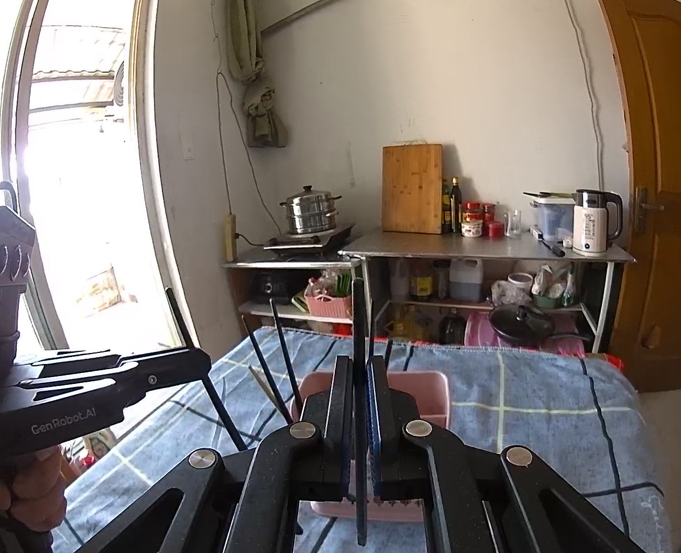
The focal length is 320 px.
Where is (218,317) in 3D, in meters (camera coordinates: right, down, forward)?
(-0.613, 0.200, 1.533)

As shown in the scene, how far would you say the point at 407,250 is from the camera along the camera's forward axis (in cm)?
123.7

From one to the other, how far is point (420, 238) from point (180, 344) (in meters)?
1.252

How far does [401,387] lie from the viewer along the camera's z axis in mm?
310

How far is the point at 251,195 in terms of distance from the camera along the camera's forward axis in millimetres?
1668

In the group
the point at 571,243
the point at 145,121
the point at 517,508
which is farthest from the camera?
the point at 145,121

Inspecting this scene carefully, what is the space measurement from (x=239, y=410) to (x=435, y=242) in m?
1.093

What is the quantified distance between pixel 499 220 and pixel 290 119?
4.089 ft

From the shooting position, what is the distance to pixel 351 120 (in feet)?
5.094

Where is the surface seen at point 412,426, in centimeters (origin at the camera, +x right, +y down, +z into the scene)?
(1.8, 3.9, 7.6)

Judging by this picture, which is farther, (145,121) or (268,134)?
(268,134)

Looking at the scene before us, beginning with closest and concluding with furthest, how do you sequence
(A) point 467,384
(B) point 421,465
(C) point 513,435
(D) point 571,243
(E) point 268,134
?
1. (B) point 421,465
2. (C) point 513,435
3. (A) point 467,384
4. (D) point 571,243
5. (E) point 268,134

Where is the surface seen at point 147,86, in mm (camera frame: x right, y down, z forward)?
(-865, -847, 1057)

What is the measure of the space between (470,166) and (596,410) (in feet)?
4.285

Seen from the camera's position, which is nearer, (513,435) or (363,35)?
(513,435)

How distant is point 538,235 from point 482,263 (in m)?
0.319

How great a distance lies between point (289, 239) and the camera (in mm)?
1444

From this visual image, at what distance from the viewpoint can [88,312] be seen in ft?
9.631

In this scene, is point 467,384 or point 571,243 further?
point 571,243

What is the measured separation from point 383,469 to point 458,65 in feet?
5.509

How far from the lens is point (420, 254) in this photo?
3.852 ft

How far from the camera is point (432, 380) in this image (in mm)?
300

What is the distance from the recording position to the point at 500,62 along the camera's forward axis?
1143mm
